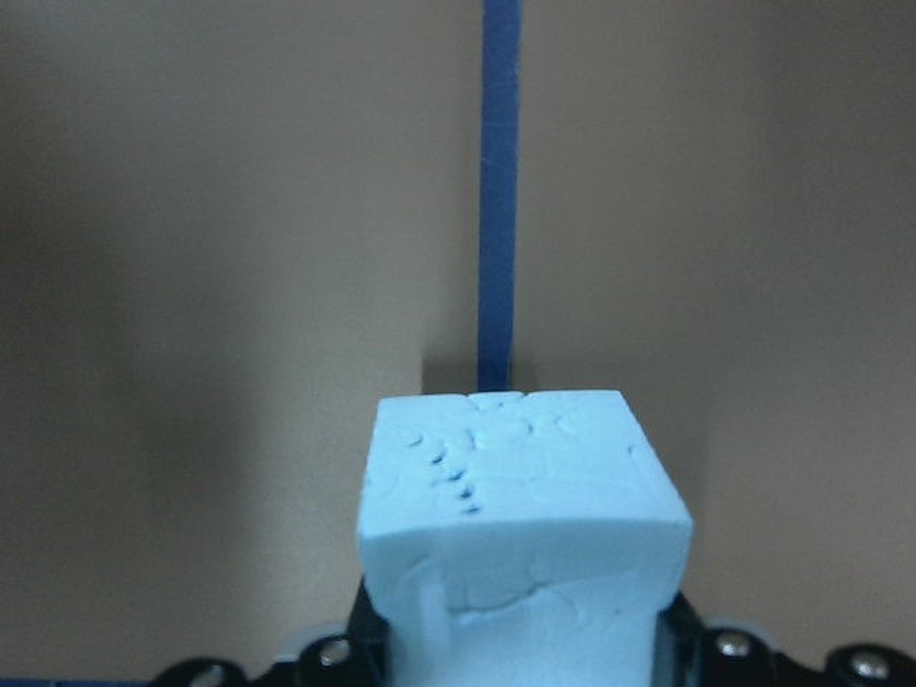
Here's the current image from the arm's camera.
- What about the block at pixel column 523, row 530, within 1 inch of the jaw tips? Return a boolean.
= False
